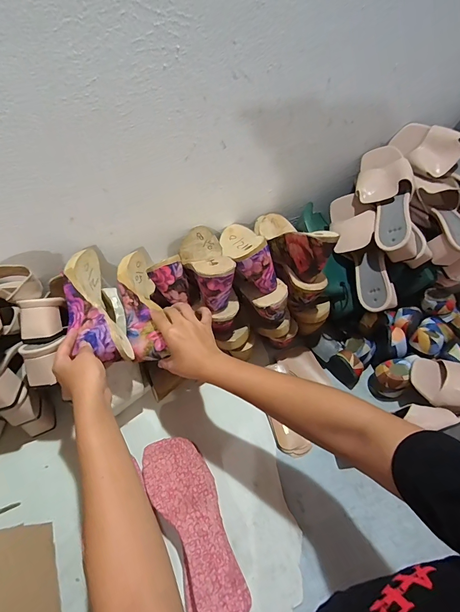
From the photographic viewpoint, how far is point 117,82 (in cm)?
42.9

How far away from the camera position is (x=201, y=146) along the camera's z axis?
537 millimetres

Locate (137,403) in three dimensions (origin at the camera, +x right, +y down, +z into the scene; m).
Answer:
(-0.175, 0.184, 0.625)

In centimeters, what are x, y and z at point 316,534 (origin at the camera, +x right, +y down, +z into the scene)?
(12.9, 34.4, 49.9)

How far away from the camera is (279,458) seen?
0.57 m

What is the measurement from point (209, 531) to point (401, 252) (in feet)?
1.74

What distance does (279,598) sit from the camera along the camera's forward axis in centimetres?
45.6

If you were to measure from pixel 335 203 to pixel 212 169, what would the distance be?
0.26 meters

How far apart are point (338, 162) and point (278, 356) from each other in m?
0.41

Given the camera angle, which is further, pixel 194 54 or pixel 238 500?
pixel 238 500

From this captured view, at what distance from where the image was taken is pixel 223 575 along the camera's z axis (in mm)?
430

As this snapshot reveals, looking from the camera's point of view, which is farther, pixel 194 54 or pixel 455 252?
pixel 455 252

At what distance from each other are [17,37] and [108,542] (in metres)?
0.54

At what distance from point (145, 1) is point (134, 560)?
0.59m

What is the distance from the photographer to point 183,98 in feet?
1.54

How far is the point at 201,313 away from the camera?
50.9 centimetres

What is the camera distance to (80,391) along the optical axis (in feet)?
1.30

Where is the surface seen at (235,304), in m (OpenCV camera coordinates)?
(0.008, -0.003, 0.535)

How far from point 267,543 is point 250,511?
4.6 centimetres

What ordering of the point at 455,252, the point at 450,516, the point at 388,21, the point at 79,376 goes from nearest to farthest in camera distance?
1. the point at 450,516
2. the point at 79,376
3. the point at 388,21
4. the point at 455,252

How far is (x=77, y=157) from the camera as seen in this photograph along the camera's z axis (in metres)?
0.48

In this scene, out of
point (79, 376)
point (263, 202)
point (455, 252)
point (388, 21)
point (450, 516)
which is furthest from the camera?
point (263, 202)

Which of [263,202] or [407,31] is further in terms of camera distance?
[263,202]
